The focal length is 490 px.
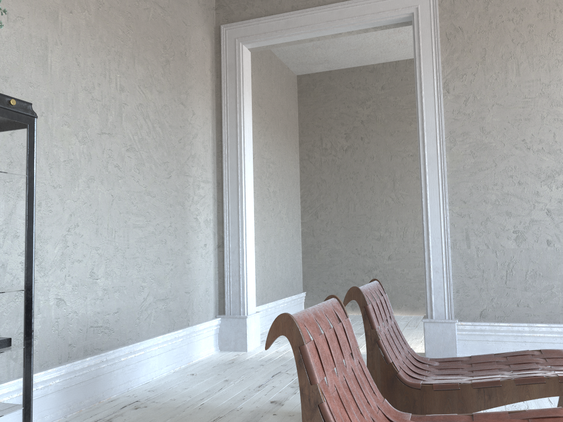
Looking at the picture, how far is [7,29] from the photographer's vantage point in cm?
246

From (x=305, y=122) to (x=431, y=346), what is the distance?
3877 mm

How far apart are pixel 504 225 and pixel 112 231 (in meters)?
2.80

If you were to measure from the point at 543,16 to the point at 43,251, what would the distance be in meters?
3.77

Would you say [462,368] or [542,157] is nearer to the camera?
[462,368]

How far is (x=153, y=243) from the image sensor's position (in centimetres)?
352

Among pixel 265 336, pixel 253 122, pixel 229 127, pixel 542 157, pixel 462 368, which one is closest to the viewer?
pixel 462 368

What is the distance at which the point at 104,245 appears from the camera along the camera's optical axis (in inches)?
120

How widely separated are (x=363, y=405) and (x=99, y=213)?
218 cm

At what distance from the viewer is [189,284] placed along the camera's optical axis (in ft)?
12.9

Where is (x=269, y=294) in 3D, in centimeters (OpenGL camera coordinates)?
(-37, -94, -551)

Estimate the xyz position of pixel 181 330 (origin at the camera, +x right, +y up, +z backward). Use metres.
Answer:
(-0.92, -0.91, -3.71)

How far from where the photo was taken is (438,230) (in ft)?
12.5

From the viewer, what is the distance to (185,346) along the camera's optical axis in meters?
3.81

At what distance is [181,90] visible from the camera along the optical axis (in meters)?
3.98

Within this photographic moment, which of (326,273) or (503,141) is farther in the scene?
(326,273)

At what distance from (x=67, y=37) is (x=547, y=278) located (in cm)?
357

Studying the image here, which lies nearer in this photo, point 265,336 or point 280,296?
point 265,336

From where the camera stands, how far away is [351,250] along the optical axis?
642 cm

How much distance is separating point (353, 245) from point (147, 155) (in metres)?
3.53

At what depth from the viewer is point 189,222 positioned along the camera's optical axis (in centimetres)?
399

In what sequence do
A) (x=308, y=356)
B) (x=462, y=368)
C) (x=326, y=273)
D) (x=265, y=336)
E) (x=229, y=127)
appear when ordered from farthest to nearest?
1. (x=326, y=273)
2. (x=265, y=336)
3. (x=229, y=127)
4. (x=462, y=368)
5. (x=308, y=356)

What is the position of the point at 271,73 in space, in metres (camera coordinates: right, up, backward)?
(-0.37, 1.68, -5.92)
